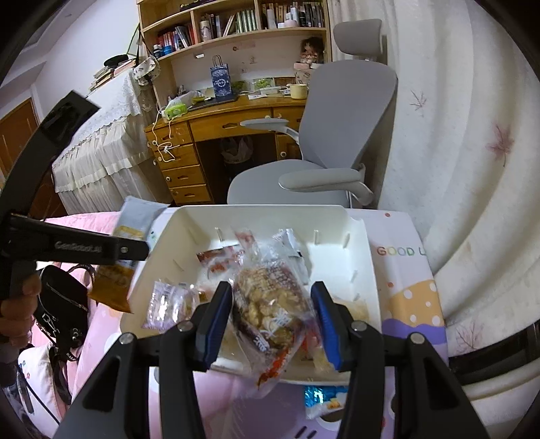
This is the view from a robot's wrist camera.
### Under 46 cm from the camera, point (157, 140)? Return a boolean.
false

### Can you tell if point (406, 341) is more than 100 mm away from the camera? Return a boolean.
false

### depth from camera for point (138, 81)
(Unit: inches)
Roughly 35.4 in from the viewpoint.

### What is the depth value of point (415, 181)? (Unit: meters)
0.386 m, roughly.

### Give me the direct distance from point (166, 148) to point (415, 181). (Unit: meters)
Straight line: 1.313 m.

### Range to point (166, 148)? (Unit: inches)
That's 44.1 in.

